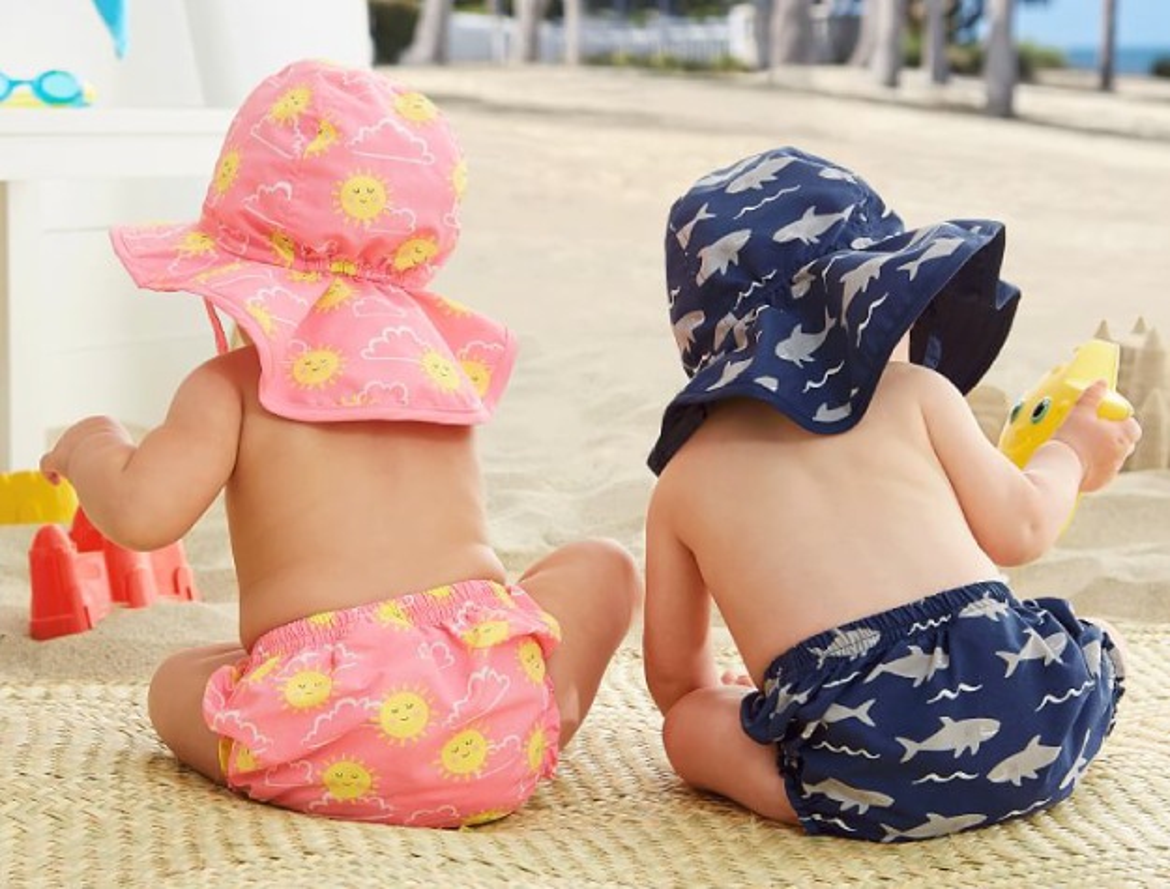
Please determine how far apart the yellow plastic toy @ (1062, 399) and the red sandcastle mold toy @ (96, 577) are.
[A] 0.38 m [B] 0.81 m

B

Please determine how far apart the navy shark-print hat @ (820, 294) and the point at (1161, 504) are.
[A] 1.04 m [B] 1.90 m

A

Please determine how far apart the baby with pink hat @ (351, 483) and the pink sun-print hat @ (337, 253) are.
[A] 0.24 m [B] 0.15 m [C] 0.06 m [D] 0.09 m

B

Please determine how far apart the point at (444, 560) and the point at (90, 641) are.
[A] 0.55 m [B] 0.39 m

A

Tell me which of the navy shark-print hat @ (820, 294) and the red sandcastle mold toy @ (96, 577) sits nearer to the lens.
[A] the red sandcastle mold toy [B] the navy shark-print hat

B

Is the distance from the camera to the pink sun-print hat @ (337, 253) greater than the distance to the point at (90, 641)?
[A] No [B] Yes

A

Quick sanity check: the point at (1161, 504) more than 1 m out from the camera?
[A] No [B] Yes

B

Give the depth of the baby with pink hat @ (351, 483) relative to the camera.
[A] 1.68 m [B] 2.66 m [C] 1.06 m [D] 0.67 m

A

